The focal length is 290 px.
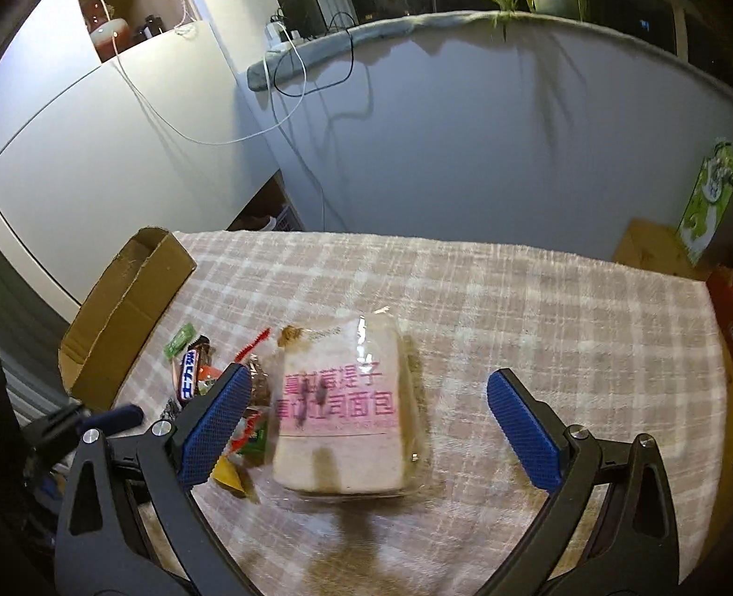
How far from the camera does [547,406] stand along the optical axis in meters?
0.08

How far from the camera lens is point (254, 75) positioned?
1.652 feet

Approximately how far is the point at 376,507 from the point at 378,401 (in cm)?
7.4

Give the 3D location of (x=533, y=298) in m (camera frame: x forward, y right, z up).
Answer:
(0.191, 0.125, -0.001)

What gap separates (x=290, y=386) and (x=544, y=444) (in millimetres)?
142

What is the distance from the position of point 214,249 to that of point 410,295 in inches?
10.96

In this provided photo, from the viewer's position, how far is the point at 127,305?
252 mm

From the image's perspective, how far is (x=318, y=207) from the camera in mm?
856

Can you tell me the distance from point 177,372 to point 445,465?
0.24 m

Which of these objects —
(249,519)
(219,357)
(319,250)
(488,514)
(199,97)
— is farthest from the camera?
(199,97)

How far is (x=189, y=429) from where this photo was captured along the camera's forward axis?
6.6 cm

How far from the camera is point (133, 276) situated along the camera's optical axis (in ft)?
1.23

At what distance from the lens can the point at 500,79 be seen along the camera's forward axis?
0.38 m

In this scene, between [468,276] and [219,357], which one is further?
[219,357]

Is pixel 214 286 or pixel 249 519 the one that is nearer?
pixel 249 519

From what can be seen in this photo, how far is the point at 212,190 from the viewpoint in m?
0.58

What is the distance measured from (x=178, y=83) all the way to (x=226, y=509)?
737 millimetres

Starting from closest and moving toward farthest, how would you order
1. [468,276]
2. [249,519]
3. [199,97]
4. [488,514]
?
[488,514] → [249,519] → [468,276] → [199,97]

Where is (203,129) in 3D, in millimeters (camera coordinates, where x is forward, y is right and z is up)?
(504, -378, 385)

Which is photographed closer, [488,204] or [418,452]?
[418,452]

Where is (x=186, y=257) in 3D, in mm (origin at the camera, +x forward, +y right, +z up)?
(326, -238, 51)

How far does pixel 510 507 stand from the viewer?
117mm

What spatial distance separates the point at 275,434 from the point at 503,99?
0.62m
